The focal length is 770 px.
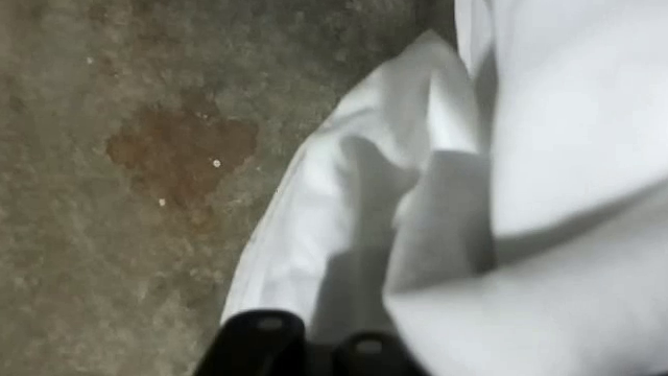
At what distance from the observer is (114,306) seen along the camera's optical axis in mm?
1373

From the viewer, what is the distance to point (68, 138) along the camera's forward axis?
130.0 centimetres

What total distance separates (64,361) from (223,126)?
567 millimetres

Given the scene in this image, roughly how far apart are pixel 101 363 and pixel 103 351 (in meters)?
0.027

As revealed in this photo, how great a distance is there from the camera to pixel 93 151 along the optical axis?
1.292m

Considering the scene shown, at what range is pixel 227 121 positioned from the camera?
121.4 cm

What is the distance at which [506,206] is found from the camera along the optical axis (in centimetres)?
13.8

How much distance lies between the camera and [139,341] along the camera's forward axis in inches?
54.42

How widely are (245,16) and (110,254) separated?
0.481 metres

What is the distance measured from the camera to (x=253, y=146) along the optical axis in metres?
1.214

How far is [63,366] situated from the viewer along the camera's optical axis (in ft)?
4.736

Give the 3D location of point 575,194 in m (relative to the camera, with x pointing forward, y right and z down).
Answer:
(0.129, 0.042, 0.001)

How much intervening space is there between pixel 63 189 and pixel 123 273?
17.1cm

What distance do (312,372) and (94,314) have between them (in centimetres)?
134.5

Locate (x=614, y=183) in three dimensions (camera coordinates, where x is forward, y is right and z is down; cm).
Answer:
(12.5, 4.7, -0.1)

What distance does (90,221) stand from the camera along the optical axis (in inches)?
52.51

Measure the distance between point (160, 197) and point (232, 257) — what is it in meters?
0.152

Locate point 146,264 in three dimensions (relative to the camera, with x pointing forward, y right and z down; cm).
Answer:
(132.9, -31.4, 13.1)
